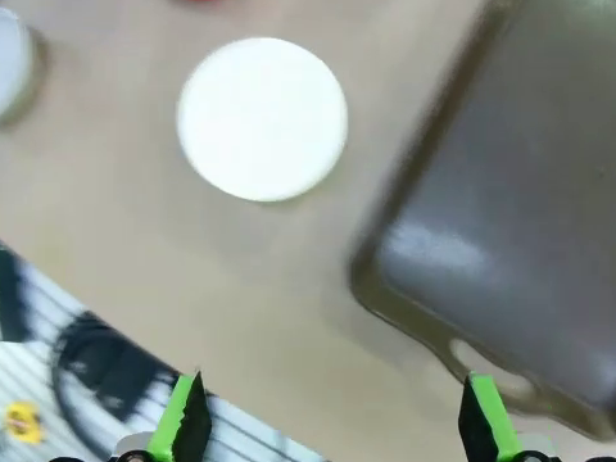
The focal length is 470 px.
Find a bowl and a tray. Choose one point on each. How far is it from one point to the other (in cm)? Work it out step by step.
Bowl: pixel (261, 118), depth ≈ 31.7 cm
Tray: pixel (565, 208), depth ≈ 34.2 cm
Offset across the image ≈ 24.7 cm
Depth offset = 34.2 − 31.7 = 2.5 cm
Distance = √(offset across the image² + depth offset²) = √(24.7² + 2.5²) = 24.8 cm
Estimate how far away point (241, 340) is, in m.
0.37
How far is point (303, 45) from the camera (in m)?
0.35
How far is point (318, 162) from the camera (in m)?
0.31
